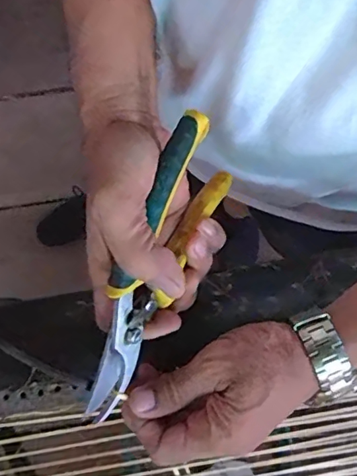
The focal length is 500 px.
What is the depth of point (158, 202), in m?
0.309
